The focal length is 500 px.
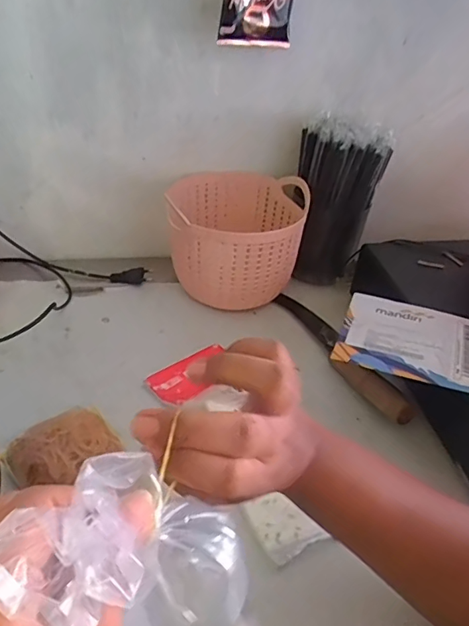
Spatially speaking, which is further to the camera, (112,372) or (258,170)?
(258,170)

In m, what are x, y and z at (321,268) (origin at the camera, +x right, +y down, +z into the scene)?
(0.121, -0.062, 0.698)

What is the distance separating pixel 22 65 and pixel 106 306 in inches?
11.71

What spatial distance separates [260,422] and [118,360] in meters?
0.38

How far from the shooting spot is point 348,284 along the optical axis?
27.58 inches

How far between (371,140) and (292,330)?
0.25m

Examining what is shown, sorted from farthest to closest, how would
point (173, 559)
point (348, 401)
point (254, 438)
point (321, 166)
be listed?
point (321, 166) → point (348, 401) → point (254, 438) → point (173, 559)

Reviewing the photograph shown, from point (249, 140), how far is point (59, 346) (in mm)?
361

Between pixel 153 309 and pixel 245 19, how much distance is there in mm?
351

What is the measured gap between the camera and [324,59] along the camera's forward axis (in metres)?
0.65

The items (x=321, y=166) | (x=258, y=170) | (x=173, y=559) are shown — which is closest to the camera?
(x=173, y=559)

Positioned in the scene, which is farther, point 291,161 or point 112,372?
point 291,161

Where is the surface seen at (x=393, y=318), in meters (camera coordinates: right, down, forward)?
(0.168, 0.006, 0.531)

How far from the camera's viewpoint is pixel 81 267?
710mm

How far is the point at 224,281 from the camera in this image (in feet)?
2.01

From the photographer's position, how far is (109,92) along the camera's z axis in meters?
0.61

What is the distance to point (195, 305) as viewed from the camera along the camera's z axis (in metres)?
0.65

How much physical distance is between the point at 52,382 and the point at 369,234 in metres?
0.70

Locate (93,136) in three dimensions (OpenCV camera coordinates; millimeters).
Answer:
(-181, -227, 646)

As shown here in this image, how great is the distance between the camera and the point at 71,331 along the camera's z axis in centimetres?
61.0

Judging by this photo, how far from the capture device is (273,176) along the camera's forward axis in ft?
2.26

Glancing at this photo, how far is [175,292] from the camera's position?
0.67 meters

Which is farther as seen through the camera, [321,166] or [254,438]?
[321,166]
